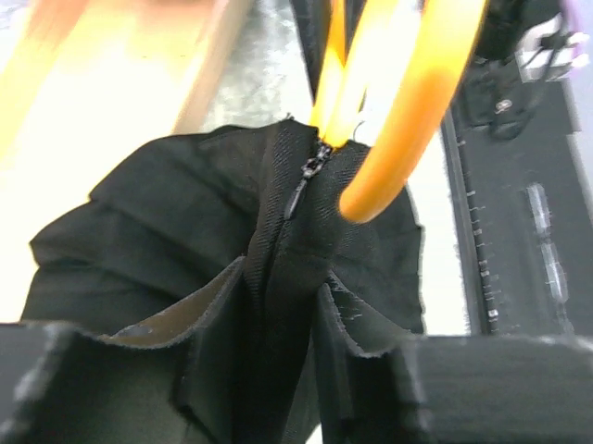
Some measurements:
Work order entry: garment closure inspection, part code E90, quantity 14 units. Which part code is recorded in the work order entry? The part code recorded in the work order entry is E90.
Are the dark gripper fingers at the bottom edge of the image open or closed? Slightly open.
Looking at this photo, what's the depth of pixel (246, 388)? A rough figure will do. 118 mm
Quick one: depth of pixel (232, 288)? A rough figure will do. 107 mm
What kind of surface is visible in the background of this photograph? The background shows a pale, brightly lit surface, with a darker area on the right side.
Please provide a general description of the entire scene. A piece of black fabric with a small zip is seen at close range in the centre of the view, with bright orange-yellow curved parts touching or holding it from above. Dark gripper fingers extend along the bottom edge, and a blurred pale wooden-looking object appears at the upper left.
